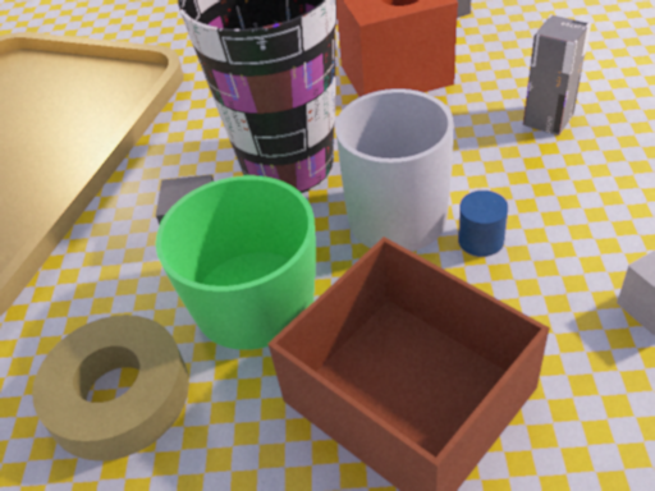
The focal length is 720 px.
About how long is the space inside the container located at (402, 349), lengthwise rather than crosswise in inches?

3.3 in

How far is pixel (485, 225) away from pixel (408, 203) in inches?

1.7 in

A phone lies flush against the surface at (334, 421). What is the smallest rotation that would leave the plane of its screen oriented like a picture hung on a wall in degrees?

0°

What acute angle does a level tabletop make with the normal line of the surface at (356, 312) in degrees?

0°

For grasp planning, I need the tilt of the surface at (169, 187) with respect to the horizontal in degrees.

0°

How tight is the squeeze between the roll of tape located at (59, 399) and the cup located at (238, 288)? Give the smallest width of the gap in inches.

0.5 in

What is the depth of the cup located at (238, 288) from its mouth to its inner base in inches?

2.0 in

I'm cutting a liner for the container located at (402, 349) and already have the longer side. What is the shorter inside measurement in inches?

3.0 in

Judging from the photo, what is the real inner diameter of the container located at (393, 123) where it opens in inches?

2.2 in

